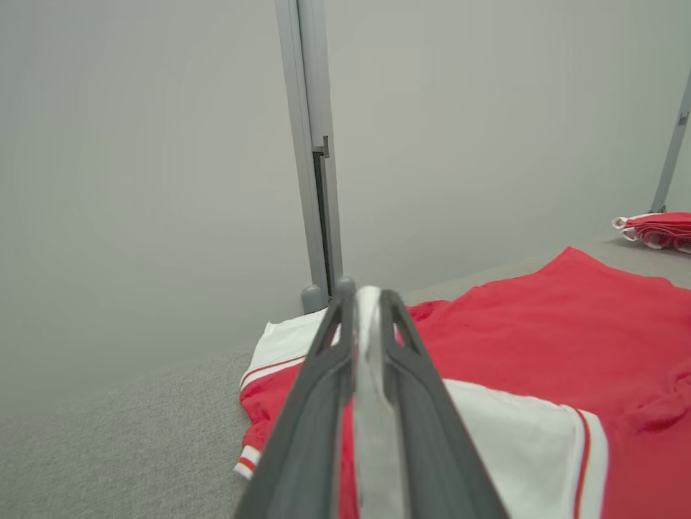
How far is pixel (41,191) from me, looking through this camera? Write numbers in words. Forty-nine centimetres
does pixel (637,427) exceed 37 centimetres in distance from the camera No
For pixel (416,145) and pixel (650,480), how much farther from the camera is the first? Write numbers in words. Fifty-one centimetres
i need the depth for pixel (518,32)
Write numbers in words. Sixty-five centimetres
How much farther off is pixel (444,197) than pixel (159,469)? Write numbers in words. Fifty-two centimetres
